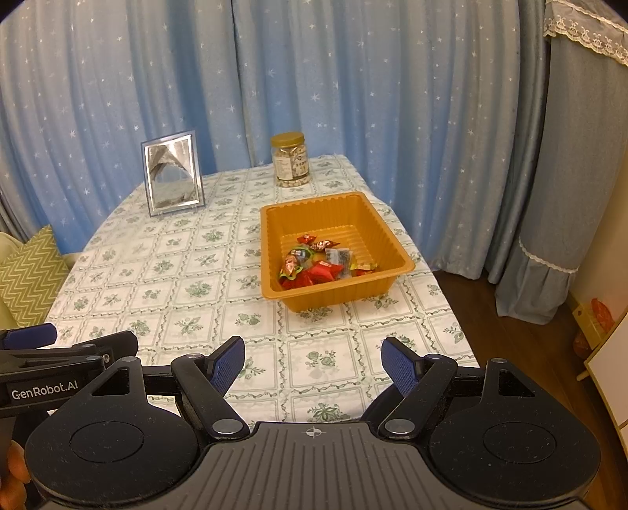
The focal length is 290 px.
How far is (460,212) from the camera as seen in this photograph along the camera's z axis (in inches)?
51.20

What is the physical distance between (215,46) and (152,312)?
80.4 cm

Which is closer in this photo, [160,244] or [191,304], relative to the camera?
[191,304]

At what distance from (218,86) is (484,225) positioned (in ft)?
4.237

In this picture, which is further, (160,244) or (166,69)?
(166,69)

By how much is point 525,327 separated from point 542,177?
2.465 feet

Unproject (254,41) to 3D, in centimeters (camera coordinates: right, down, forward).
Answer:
(-18.7, -73.5, 71.6)

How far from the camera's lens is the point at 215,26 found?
63.8 cm

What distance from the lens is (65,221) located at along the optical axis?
3.342ft

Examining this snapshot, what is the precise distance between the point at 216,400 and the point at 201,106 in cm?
108.2

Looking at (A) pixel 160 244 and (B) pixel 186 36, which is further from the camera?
(B) pixel 186 36

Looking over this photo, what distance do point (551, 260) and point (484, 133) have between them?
63.1 centimetres

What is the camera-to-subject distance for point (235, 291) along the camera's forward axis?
0.485 meters

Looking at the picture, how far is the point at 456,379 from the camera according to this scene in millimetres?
81

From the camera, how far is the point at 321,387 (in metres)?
0.336

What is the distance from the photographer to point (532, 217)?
39.91 inches

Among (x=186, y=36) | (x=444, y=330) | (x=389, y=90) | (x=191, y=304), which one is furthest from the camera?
(x=389, y=90)

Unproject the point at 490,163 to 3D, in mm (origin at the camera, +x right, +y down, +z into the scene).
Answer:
(795, -481, 1081)

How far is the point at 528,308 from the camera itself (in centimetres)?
117.1

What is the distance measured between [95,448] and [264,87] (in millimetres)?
1055

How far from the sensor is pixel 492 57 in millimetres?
783

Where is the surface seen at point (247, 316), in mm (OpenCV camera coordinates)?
(-100, 68, 439)

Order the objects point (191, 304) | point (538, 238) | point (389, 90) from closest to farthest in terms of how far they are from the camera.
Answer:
point (191, 304) < point (389, 90) < point (538, 238)
